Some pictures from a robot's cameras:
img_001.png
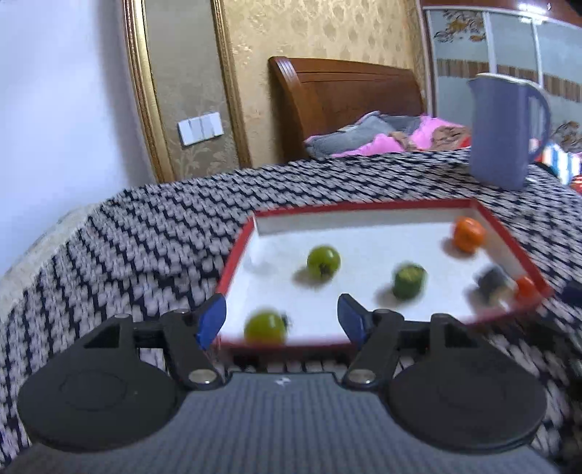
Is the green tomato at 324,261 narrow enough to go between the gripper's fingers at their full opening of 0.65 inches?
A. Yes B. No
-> B
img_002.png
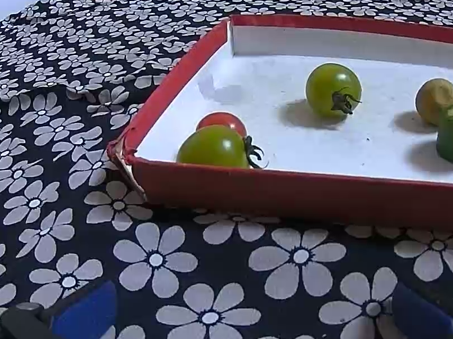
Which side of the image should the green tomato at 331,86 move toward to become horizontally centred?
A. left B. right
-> A
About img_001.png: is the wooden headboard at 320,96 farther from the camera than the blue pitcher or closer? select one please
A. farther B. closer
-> A
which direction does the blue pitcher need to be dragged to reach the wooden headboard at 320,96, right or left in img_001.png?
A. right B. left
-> B
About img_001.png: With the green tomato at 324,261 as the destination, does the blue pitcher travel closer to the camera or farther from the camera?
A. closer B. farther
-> A
